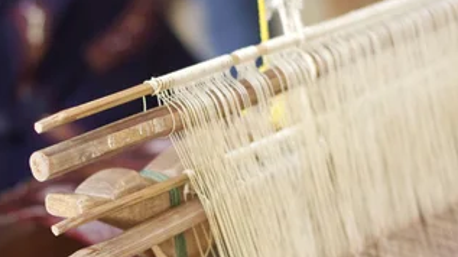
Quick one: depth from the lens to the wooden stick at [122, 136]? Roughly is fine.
0.63 m
